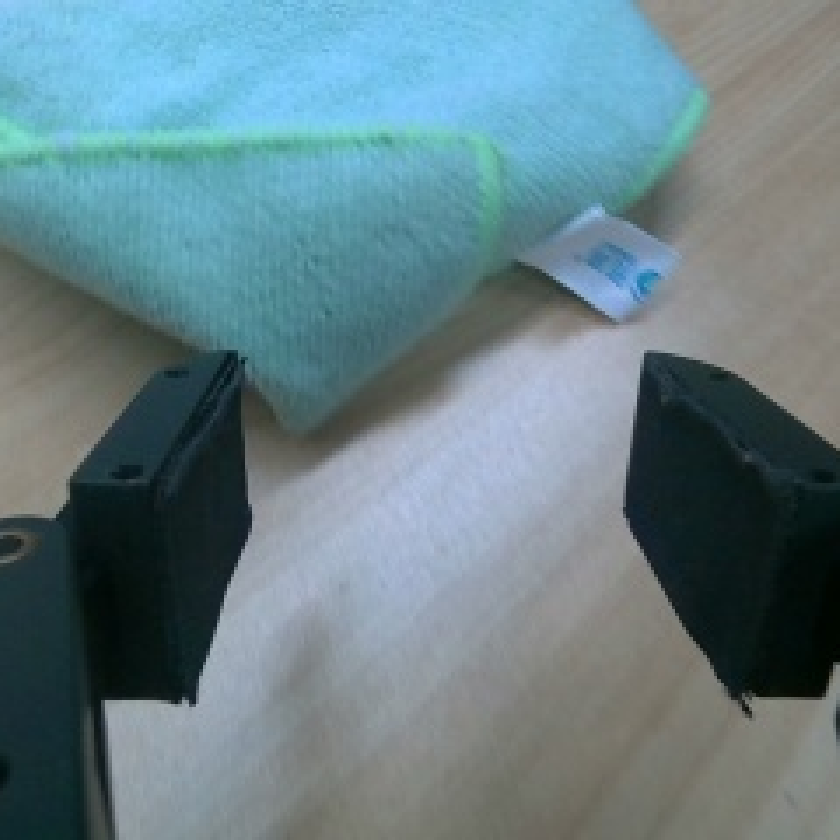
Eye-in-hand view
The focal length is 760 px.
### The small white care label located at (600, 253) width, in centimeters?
Approx. 2.6 centimeters.

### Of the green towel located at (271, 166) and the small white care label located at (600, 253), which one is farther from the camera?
The small white care label.

